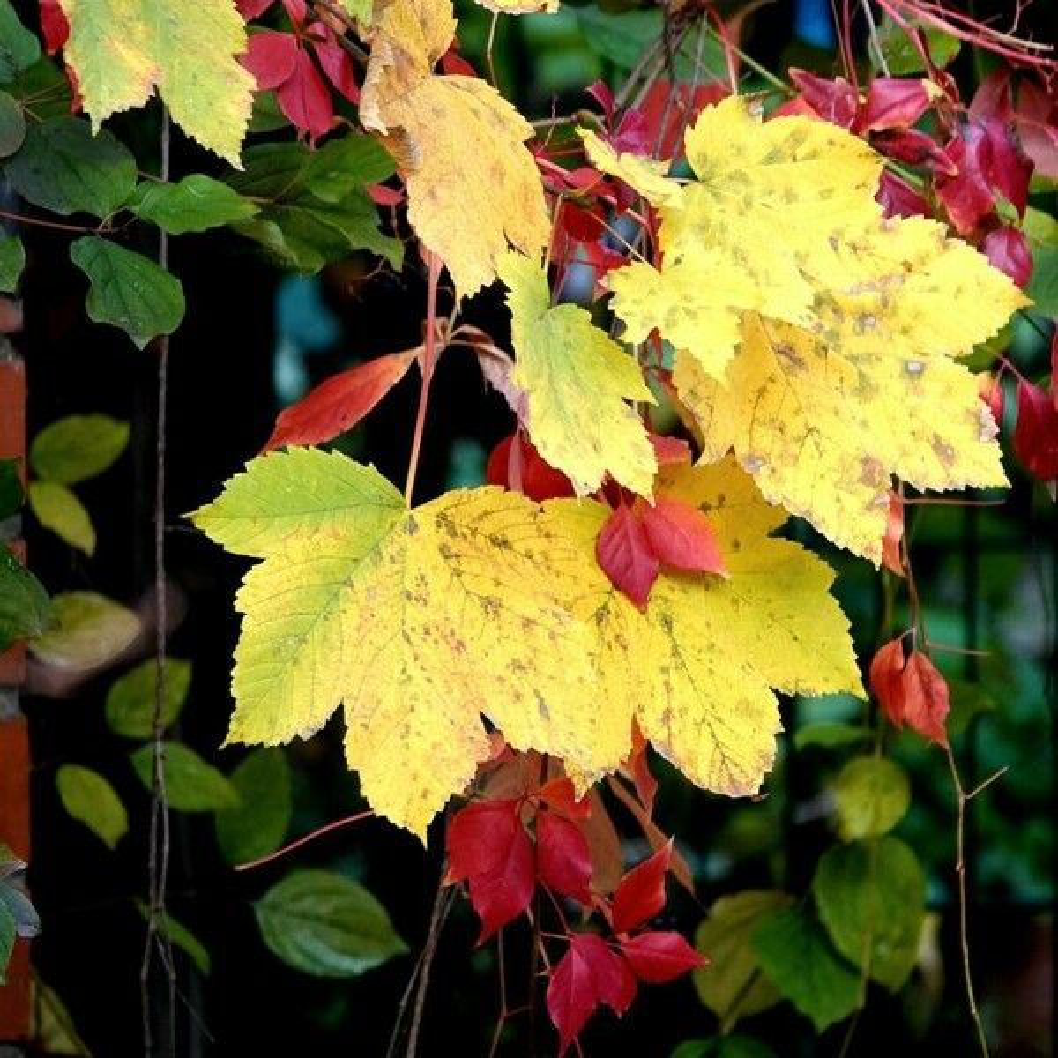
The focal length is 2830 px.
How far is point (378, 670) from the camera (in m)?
0.829
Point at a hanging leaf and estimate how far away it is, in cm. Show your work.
Position in the image: (327, 924)
Opposite edges: (256, 903), (406, 951)
Span in the image = √((406 − 256)² + (951 − 903)²) = 157 px
True span ≈ 6.9 cm
Depth = focal length × true span ÷ span in the image = 2830 × 6.9 ÷ 157 = 124.4 cm
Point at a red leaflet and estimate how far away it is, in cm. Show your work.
Position in the image: (339, 401)
Opposite edges: (263, 450), (415, 353)
Span in the image = √((415 − 263)² + (450 − 353)²) = 180 px
True span ≈ 5.8 cm
Depth = focal length × true span ÷ span in the image = 2830 × 5.8 ÷ 180 = 91.2 cm
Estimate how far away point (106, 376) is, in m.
1.243
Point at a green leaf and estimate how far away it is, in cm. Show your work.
Position in the image: (873, 905)
Opposite edges: (857, 841), (894, 990)
Span in the image = √((894 − 857)² + (990 − 841)²) = 154 px
True span ≈ 6.9 cm
Depth = focal length × true span ÷ span in the image = 2830 × 6.9 ÷ 154 = 126.8 cm
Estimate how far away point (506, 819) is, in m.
0.918
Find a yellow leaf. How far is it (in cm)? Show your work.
Position in the image: (575, 387)
Opposite edges: (508, 254), (640, 494)
Span in the image = √((640 − 508)² + (494 − 254)²) = 274 px
True span ≈ 7.9 cm
Depth = focal length × true span ÷ span in the image = 2830 × 7.9 ÷ 274 = 81.6 cm
